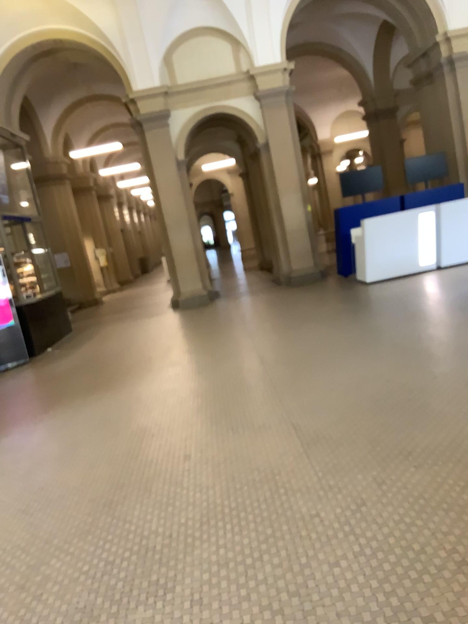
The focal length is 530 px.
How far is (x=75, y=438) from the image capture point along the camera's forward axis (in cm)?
440

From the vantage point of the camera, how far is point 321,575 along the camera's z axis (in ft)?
7.02

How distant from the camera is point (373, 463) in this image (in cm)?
297

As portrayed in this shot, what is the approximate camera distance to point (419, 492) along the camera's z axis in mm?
2592

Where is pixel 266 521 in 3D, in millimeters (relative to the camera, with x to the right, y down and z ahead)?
(153, 1050, 2609)

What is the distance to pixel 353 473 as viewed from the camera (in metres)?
2.91

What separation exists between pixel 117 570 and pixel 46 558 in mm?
475

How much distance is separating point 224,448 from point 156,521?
0.87m

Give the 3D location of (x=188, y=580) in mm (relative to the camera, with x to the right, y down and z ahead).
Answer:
(-205, 1174, 2285)

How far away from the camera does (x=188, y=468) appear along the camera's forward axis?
11.1ft

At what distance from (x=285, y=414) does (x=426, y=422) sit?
105cm

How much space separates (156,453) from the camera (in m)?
3.74

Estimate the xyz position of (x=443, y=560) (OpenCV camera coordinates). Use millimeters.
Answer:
(832, 998, 2094)

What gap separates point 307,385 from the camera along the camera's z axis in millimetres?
4531

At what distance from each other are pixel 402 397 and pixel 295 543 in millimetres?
1803

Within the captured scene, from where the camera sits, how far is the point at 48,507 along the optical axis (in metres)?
3.25
